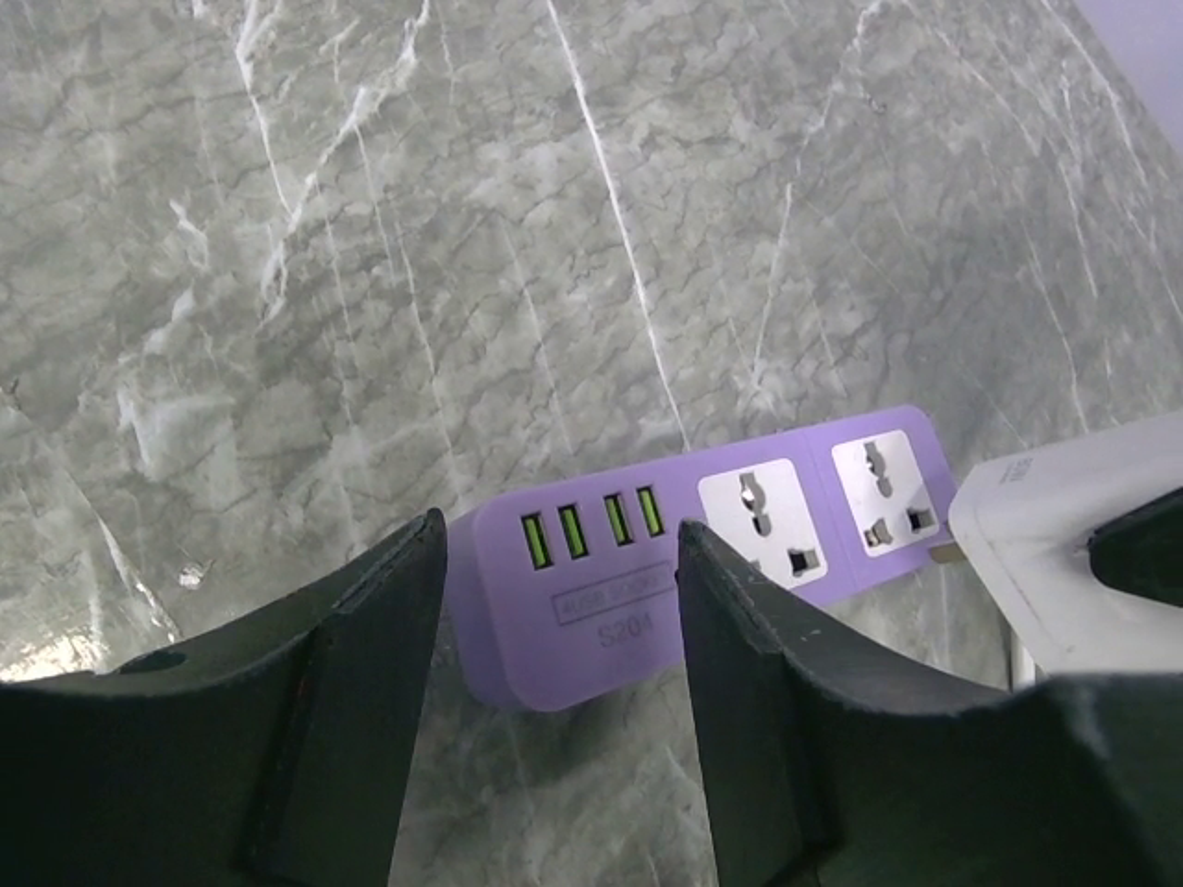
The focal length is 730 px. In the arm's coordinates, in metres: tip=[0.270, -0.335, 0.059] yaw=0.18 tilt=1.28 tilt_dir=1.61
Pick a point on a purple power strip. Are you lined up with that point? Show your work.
Purple power strip: at (564, 632)
Spot straight below the gripper: (533, 548)
Offset right in the image ≈ 0.008 m
Offset up in the image ≈ -0.018 m
Image right, in the arm's axes = (cos(yaw), sin(yaw)) = (cos(0.18), sin(0.18)) = (0.984, 0.179)
Image up, in the arm's axes = (-sin(yaw), cos(yaw)) = (-0.179, 0.984)
Move = offset right · image right + offset up · image up = 0.008 · (0.984, 0.179) + (-0.018) · (-0.179, 0.984) = (0.011, -0.016) m
New position = tip + move = (0.270, -0.335) + (0.011, -0.016) = (0.281, -0.351) m
Distance to move = √(0.011² + (-0.016)²) = 0.019 m
Lined up (within 0.02 m)? 0.019 < 0.02, so yes
